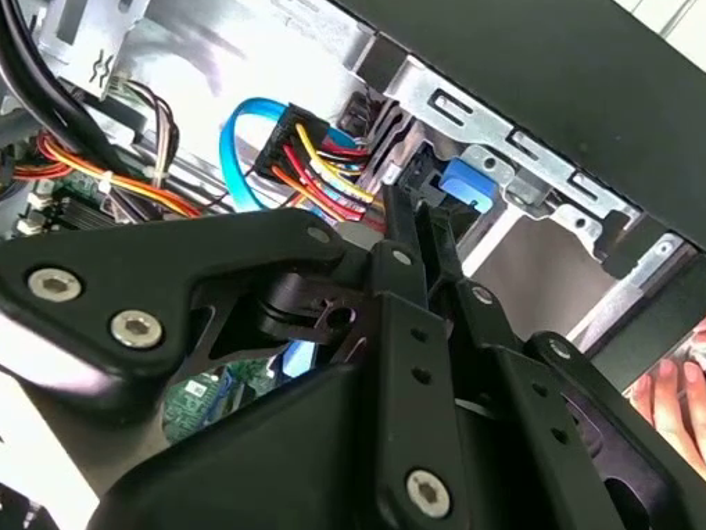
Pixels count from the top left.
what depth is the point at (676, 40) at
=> 289 mm
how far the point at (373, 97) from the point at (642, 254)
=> 165 mm
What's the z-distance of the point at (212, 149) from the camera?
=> 328 mm
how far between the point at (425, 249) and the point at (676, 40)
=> 241 mm
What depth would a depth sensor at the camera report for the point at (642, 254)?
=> 163 mm
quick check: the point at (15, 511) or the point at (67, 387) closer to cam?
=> The point at (67, 387)
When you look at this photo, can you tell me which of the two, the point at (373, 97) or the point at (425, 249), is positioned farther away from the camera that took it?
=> The point at (373, 97)
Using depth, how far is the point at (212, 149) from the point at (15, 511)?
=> 263 mm
